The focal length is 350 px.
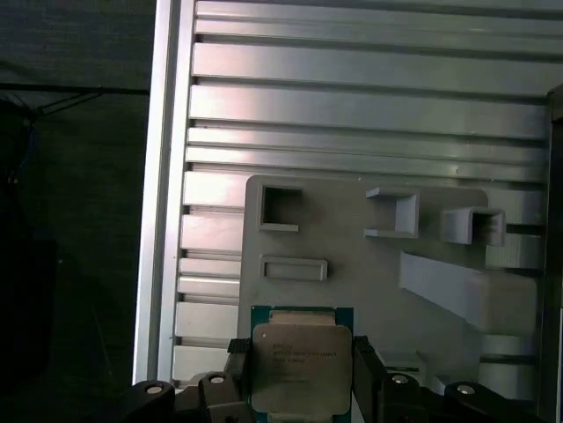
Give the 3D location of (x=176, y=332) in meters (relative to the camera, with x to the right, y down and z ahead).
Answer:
(-0.094, 0.107, 0.318)

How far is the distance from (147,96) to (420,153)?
3.596ft

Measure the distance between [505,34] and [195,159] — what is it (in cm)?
31.0

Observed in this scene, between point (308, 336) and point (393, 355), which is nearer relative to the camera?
point (308, 336)

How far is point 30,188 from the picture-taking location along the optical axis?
1.18 metres

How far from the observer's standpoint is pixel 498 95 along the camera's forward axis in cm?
32.0

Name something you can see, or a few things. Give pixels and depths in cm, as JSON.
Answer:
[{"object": "cpu", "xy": [303, 379], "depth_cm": 14.8}, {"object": "grey tray", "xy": [353, 255], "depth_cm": 31.1}]

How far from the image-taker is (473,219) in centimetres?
29.4

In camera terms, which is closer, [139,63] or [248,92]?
[248,92]

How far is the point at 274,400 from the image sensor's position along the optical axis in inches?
5.82

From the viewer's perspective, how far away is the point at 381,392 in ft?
0.35

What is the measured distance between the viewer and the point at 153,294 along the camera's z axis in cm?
31.9

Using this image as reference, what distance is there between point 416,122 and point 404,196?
0.264 feet

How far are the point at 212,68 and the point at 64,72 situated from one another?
3.814 ft

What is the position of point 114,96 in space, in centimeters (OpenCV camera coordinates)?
(-56.4, -40.5, 118.5)

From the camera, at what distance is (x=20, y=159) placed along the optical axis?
3.649 ft

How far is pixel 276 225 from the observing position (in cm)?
27.3
